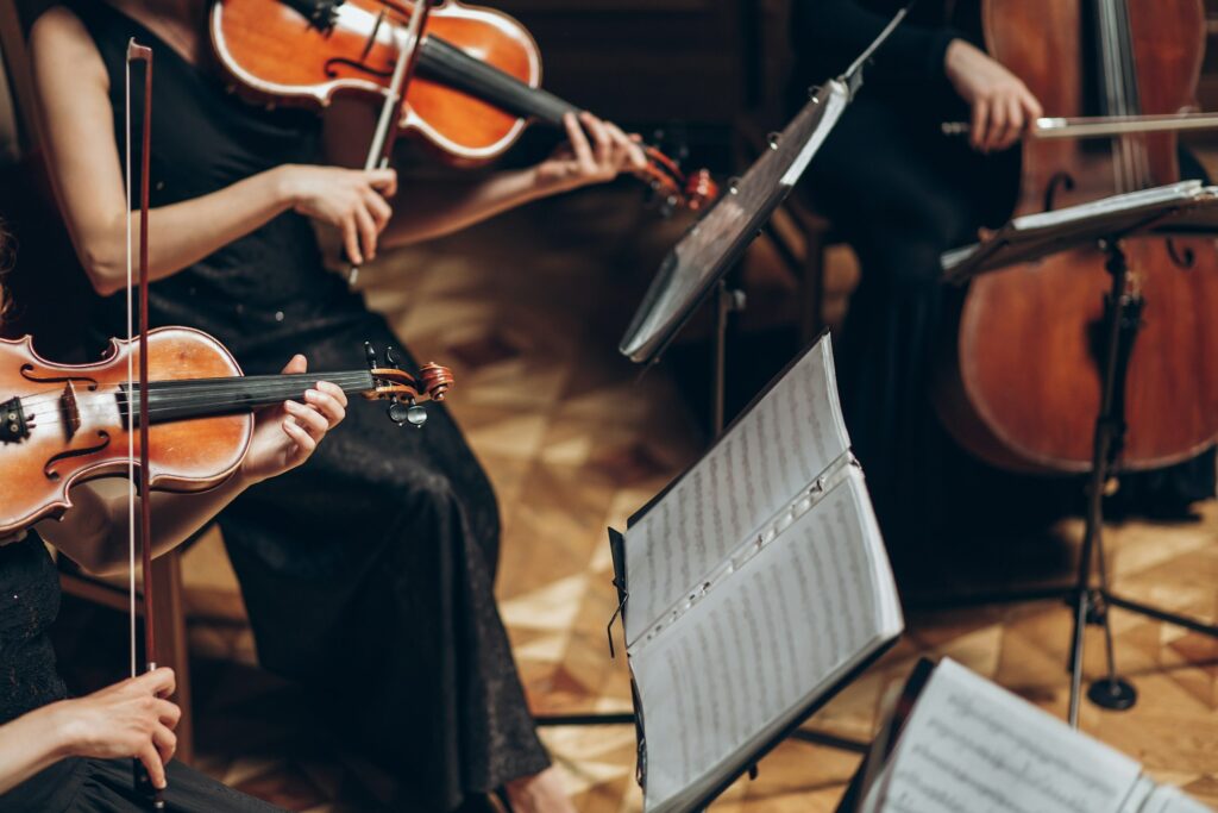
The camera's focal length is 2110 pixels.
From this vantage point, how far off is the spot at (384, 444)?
Somewhere near 258.4 cm.
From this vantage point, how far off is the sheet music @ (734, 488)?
Somewhere near 201.9 cm.
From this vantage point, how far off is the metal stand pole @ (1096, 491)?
Somewhere near 274.3 cm.
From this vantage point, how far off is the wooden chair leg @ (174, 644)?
Somewhere near 262.4 cm.
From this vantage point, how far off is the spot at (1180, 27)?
Somewhere near 286.8 cm.
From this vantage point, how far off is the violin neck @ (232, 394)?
Somewhere near 216.5 cm.
